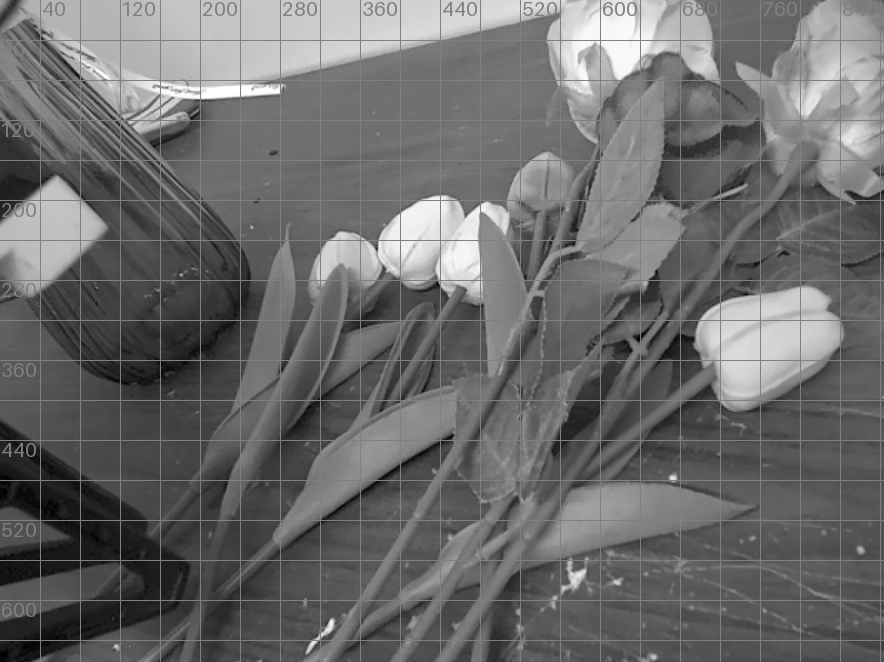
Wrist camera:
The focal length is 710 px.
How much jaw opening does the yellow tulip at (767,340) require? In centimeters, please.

Something like 4.2cm.

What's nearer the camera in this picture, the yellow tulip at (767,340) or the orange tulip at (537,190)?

Going with the yellow tulip.

